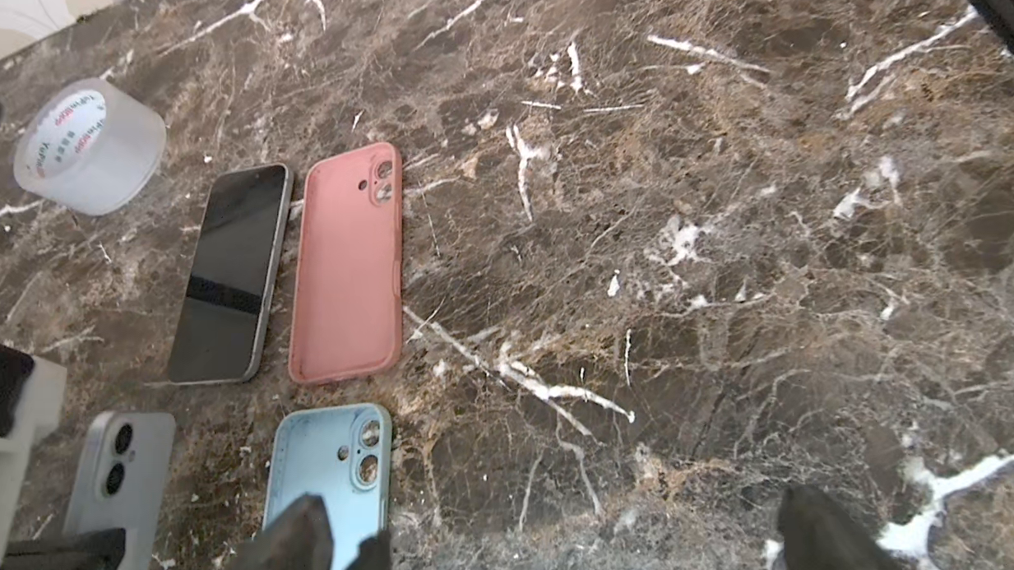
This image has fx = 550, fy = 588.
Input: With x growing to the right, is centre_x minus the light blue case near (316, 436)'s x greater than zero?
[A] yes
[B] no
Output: A
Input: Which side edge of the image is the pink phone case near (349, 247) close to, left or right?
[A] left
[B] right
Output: A
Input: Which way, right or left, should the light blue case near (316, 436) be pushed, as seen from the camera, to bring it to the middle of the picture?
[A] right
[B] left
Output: A
